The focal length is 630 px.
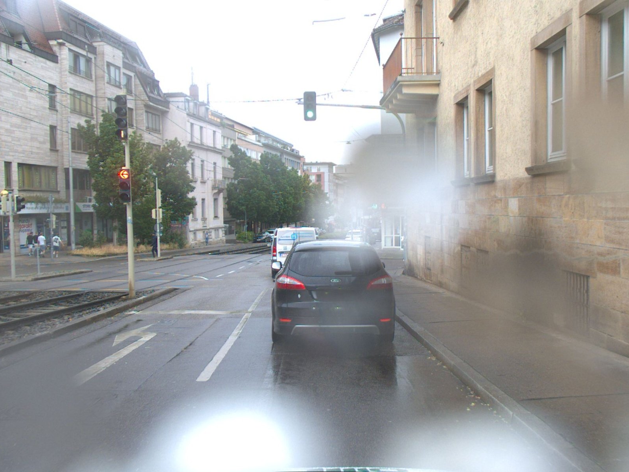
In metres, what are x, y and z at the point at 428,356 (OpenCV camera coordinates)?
(1.48, 1.49, 8.23)

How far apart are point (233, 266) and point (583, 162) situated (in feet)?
86.9

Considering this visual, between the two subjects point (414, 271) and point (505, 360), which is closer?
point (505, 360)

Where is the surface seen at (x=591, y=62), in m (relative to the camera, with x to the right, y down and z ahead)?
(3.54, -2.11, 8.03)

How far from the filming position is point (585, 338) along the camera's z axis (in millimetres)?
8261

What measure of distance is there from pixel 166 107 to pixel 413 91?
2223 inches

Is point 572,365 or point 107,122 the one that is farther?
point 107,122

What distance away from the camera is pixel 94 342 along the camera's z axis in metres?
9.64

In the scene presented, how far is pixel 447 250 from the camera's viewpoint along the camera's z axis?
1646 centimetres

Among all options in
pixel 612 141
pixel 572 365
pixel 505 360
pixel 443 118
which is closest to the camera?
pixel 572 365

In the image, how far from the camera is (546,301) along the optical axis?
970 centimetres

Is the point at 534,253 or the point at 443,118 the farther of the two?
the point at 443,118

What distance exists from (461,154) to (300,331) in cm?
825

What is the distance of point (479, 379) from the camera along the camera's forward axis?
21.0ft

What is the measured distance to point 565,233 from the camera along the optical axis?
29.2 ft

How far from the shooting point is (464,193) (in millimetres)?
14432

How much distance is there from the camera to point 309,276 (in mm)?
8423

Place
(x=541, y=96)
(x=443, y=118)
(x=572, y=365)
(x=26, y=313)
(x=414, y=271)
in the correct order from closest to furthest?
(x=572, y=365) → (x=541, y=96) → (x=26, y=313) → (x=443, y=118) → (x=414, y=271)

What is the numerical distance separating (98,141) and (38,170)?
505cm

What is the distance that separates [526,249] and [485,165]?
3.22 metres

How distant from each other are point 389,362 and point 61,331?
211 inches

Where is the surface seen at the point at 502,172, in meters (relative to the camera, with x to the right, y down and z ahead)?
(3.50, -1.13, 11.77)

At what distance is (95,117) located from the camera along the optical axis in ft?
188
